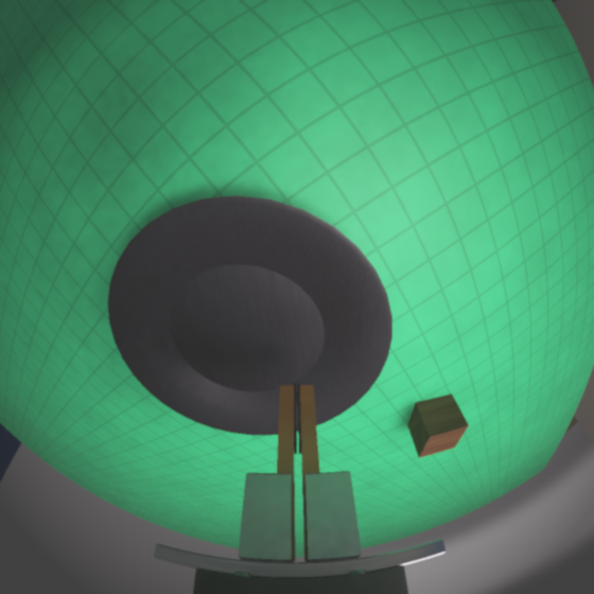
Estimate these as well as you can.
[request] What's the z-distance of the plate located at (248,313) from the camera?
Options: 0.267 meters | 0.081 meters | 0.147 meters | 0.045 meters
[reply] 0.147 meters
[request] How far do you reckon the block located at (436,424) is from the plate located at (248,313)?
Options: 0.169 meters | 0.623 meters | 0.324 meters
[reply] 0.169 meters
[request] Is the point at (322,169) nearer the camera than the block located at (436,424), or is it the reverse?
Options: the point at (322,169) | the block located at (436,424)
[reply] the point at (322,169)
